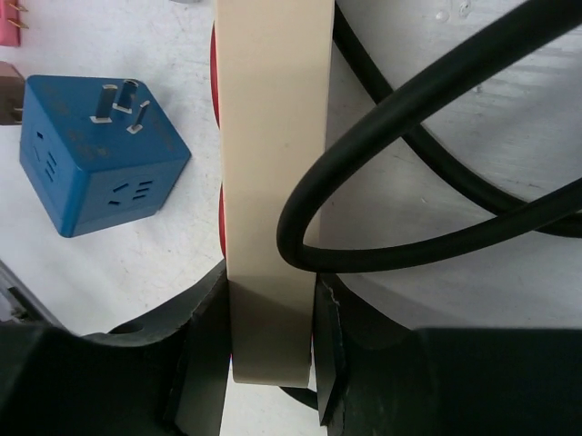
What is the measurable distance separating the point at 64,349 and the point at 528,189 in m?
0.117

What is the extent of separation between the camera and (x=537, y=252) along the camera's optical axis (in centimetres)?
10.6

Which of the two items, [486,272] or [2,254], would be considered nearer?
[486,272]

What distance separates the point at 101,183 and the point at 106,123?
31 mm

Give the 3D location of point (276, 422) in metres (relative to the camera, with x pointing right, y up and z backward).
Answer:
(-0.009, -0.121, -0.214)

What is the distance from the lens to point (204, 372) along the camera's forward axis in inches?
3.44

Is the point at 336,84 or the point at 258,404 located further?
the point at 258,404

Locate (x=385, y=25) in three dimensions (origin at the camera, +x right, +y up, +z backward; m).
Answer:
(0.031, 0.065, -0.116)

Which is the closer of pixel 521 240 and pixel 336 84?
pixel 521 240

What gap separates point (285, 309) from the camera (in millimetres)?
116

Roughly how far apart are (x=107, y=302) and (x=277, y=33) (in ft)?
1.062

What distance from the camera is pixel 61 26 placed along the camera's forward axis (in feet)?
0.820

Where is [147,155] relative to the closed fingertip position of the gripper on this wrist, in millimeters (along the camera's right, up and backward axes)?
(-66, 51, -29)

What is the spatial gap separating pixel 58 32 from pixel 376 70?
0.253 meters

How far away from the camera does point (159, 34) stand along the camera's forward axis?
18.7 centimetres

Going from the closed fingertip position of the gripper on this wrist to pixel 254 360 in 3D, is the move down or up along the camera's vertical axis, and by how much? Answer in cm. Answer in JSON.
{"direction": "down", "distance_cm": 3.2}

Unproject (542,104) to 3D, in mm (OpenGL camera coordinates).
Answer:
(69, 33, -96)

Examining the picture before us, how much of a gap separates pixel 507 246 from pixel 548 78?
0.161 ft

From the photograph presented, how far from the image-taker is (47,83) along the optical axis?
0.167 meters

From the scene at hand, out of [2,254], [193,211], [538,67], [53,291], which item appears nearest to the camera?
[538,67]

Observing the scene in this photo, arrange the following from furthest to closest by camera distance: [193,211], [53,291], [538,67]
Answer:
1. [53,291]
2. [193,211]
3. [538,67]

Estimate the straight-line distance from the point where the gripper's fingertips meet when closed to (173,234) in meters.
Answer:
0.107

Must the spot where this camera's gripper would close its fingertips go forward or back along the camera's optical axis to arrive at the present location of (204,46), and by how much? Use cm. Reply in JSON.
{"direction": "forward", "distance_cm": 2.0}

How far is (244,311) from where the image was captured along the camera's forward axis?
11.7 centimetres

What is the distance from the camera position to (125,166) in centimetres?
16.8

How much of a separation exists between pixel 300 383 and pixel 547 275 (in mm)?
88

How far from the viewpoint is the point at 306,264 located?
0.098m
